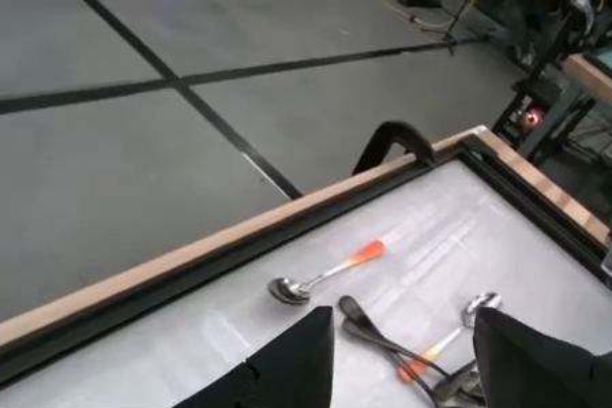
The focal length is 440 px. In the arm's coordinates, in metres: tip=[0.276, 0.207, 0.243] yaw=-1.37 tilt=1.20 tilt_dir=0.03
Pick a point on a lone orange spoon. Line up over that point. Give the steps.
Lone orange spoon: at (326, 270)
Going straight down, the gripper lands: below the image
Offset right in the image ≈ 0.047 m
Offset up in the image ≈ 0.242 m
Image right, in the arm's axes = (cos(yaw), sin(yaw)) = (cos(-1.37), sin(-1.37)) = (0.199, -0.980)
Image up, in the arm's axes = (-sin(yaw), cos(yaw)) = (0.980, 0.199)
Move = offset right × image right + offset up × image up = 0.047 × (0.199, -0.980) + 0.242 × (0.980, 0.199) = (0.247, 0.002) m
Target = tip + move = (0.276, 0.207) + (0.247, 0.002) = (0.523, 0.209) m
Length of the move = √(0.247² + 0.002²) = 0.247 m
Lined up to begin with (within 0.02 m)? 0.247 ≥ 0.02, so no
